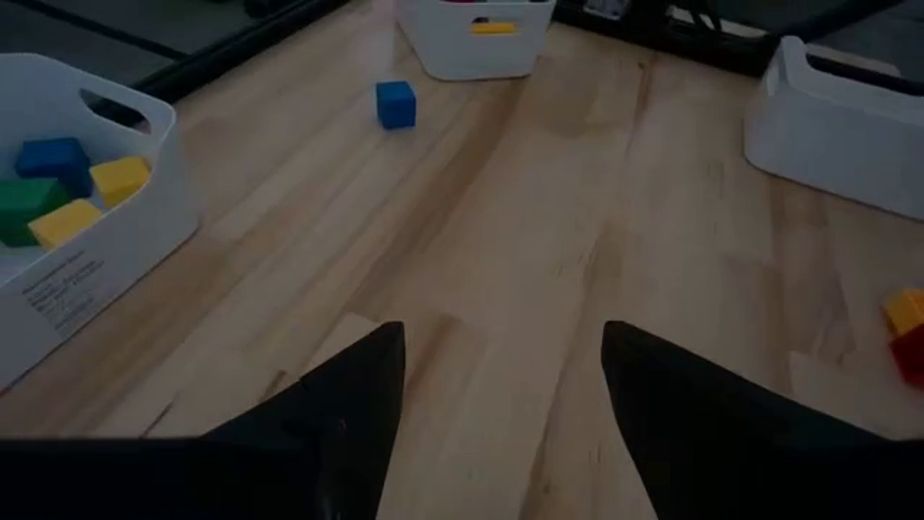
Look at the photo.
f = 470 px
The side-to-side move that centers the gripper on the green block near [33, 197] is 263mm to the left.
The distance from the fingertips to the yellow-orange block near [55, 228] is 286mm.
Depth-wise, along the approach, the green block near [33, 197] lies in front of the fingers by 171mm.
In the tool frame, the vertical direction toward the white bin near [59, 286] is down.
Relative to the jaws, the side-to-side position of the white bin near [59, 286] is 217mm to the left.
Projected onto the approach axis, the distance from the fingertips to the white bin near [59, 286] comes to 120mm.
